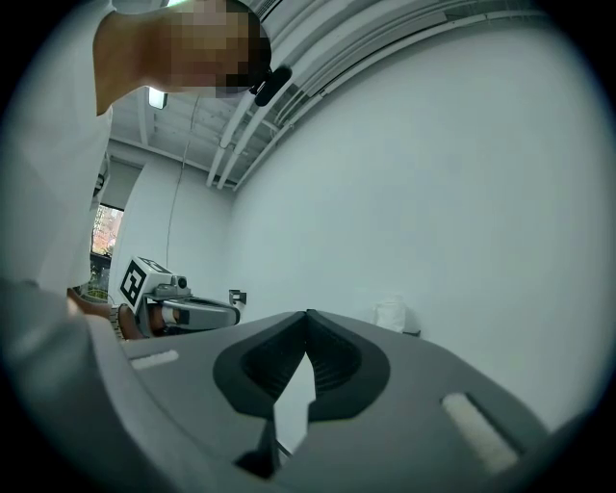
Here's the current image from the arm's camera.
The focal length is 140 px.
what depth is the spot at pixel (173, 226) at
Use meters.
1.616 metres
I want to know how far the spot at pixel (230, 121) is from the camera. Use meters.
1.024 metres
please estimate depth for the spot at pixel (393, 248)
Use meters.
0.403 metres
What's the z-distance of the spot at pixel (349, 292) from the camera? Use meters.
0.477 metres
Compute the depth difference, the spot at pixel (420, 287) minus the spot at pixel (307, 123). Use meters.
-0.685 metres
